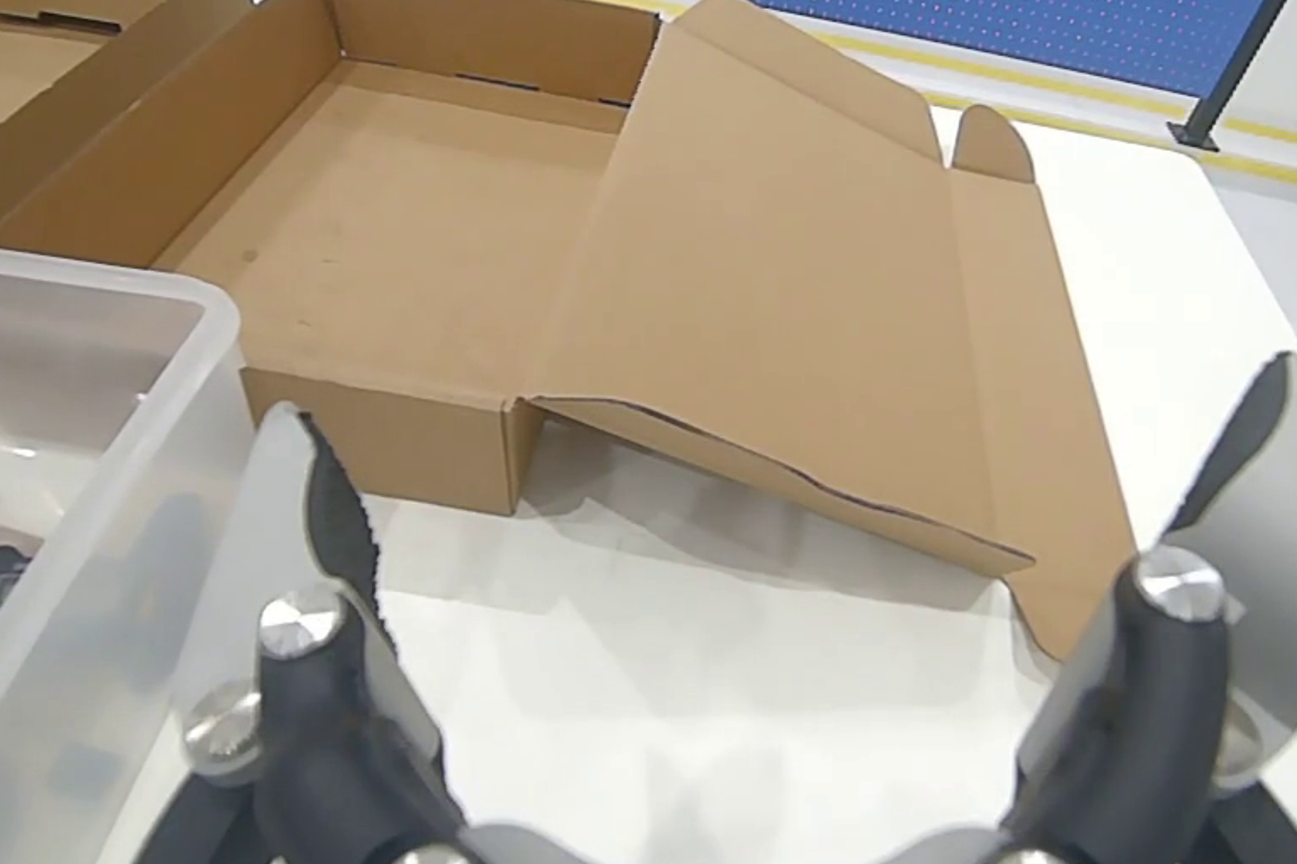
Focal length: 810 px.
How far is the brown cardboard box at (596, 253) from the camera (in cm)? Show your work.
True size ≈ 48.2 cm
Endpoints: (99, 135), (1086, 371)
Size in pixels = √((1086 - 99)² + (371 - 135)²) = 1015 px
Distance from the camera = focal length · true size / size in pixels = 810 · 48.2 / 1015 = 38.5 cm
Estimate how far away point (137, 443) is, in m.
0.206
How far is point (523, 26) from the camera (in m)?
0.503
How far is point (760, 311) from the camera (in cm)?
34.1
